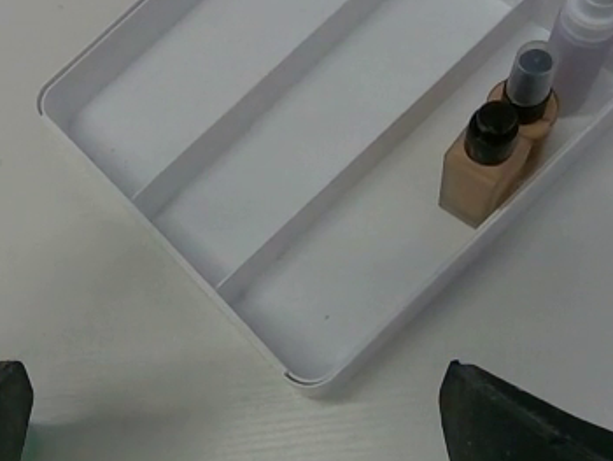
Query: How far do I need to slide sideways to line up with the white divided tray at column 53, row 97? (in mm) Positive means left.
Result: 119
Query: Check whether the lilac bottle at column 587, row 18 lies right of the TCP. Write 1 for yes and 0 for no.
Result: 1
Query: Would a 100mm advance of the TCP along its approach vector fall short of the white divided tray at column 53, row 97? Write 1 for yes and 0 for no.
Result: 1
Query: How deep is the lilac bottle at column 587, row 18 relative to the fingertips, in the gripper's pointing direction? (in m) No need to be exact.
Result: 0.23
